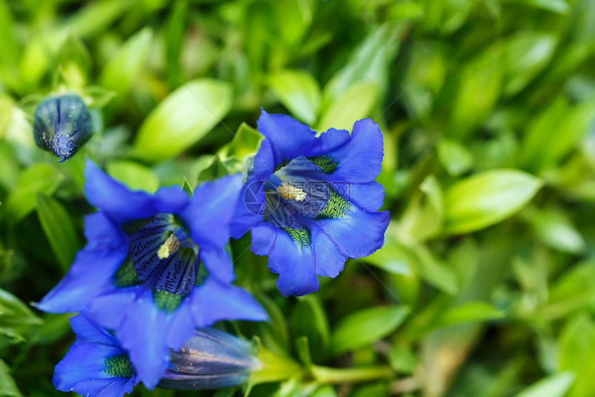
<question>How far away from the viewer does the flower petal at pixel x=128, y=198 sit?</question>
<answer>Its depth is about 15.7 centimetres.</answer>
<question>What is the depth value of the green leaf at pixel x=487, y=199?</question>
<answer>Looks like 22.8 centimetres.</answer>
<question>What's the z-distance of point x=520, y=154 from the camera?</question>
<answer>Its depth is about 25.0 centimetres.</answer>
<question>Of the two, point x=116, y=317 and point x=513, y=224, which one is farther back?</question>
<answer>point x=513, y=224</answer>
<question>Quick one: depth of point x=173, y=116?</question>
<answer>22.6 centimetres.</answer>
